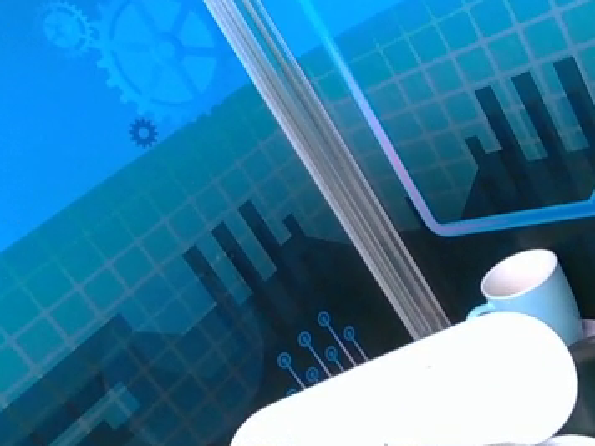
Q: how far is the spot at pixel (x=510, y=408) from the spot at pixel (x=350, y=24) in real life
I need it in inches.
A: 25.0
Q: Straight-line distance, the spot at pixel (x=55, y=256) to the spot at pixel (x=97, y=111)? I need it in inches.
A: 5.9
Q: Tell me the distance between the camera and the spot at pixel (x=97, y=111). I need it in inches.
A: 26.0
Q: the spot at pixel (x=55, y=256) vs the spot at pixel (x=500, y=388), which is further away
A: spot at pixel (x=55, y=256)
